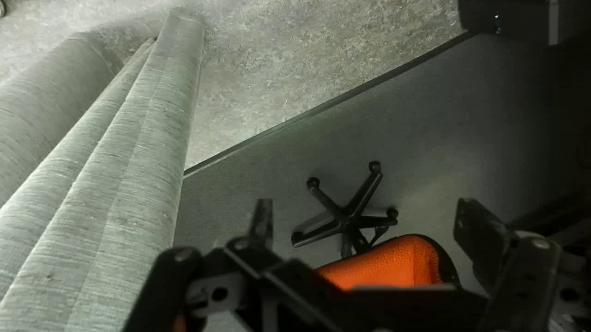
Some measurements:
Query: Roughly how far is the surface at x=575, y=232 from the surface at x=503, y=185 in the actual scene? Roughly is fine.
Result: 0.5 m
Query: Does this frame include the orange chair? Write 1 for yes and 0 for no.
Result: 1
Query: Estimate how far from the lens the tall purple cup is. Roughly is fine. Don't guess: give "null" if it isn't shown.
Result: null
